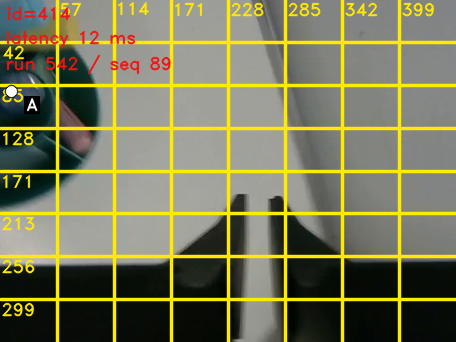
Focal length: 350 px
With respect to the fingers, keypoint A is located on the left.
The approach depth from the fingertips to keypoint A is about 7.6 cm.
